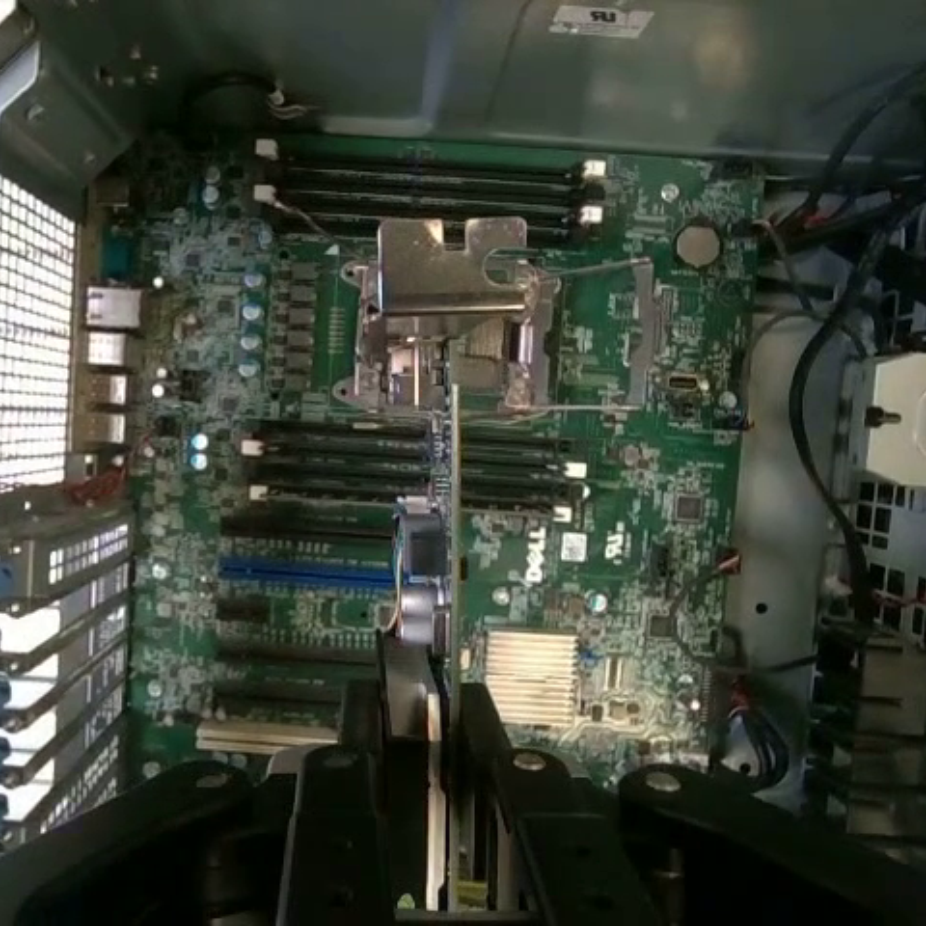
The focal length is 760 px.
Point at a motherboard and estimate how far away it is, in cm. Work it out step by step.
Pixel: (272, 467)
Endpoints: (132, 453), (738, 465)
Apparent size = √((738 − 132)² + (465 − 453)²) = 606 px
True size ≈ 28.6 cm
Distance = focal length × true size ÷ apparent size = 760 × 28.6 ÷ 606 = 35.9 cm
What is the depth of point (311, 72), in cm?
30.0
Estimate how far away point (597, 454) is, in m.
0.36
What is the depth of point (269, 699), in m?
0.36
